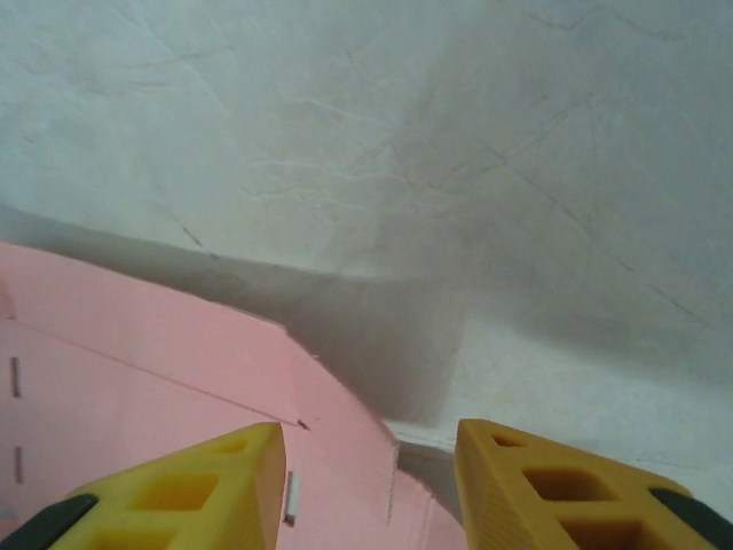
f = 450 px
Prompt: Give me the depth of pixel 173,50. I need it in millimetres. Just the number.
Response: 146

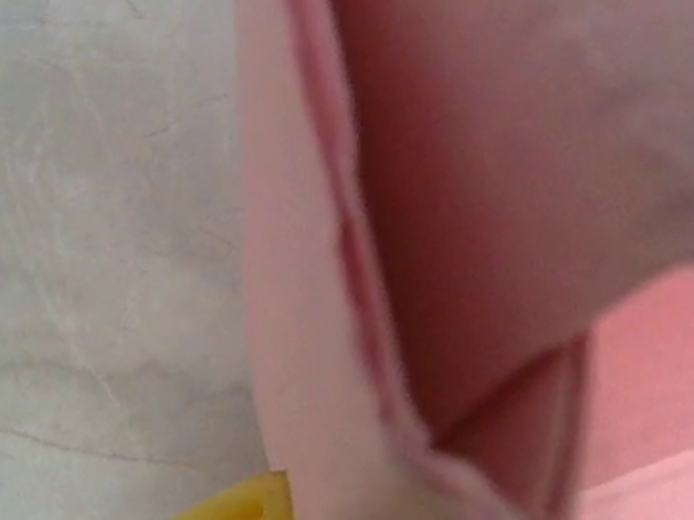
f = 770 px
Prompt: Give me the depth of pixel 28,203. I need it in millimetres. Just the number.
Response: 135

